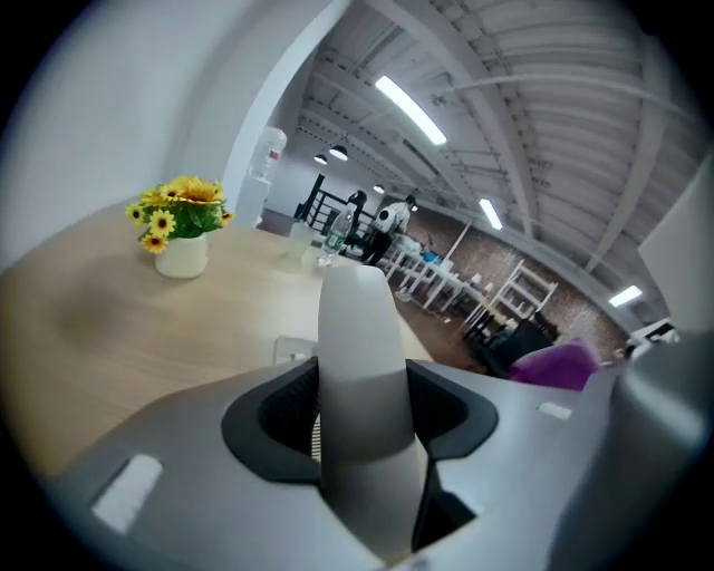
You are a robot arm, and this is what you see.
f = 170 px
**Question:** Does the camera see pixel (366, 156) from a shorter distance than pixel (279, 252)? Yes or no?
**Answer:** no

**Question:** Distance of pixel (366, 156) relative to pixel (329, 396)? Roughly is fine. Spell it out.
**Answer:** six hundred fifteen centimetres

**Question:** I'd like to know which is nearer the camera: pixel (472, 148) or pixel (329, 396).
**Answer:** pixel (329, 396)

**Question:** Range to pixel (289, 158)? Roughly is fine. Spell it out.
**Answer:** four hundred thirty-three centimetres

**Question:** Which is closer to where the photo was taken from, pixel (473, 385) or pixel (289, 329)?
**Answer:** pixel (473, 385)

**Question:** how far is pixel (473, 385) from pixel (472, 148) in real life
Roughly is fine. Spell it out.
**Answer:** three hundred seventy-nine centimetres

